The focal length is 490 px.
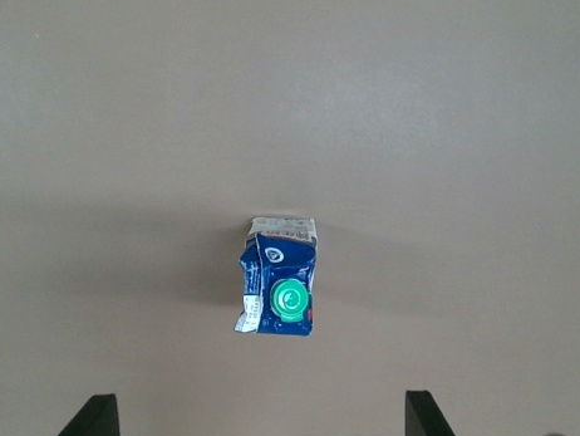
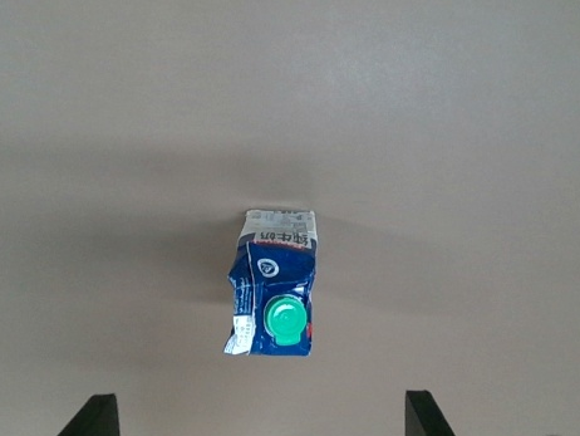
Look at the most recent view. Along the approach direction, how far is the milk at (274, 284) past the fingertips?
about 198 mm

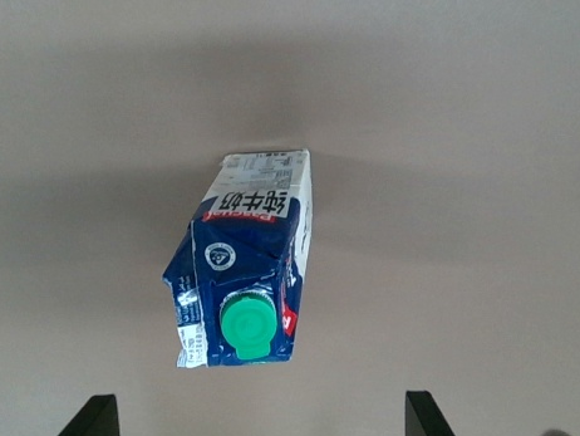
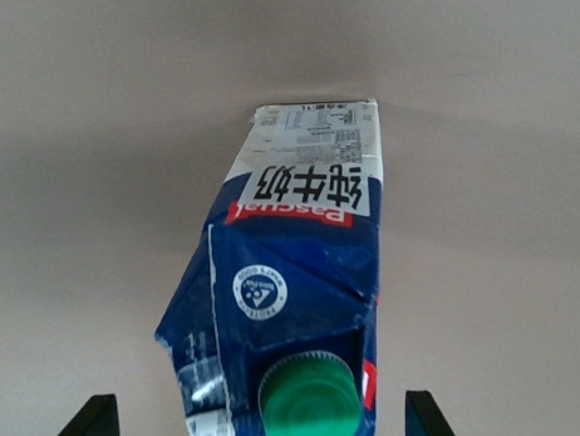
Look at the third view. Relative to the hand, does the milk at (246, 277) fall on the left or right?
left

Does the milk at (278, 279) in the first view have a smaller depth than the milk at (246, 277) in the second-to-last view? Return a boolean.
false

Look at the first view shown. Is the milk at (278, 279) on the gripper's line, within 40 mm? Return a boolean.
true

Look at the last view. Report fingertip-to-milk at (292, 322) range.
about 37 mm

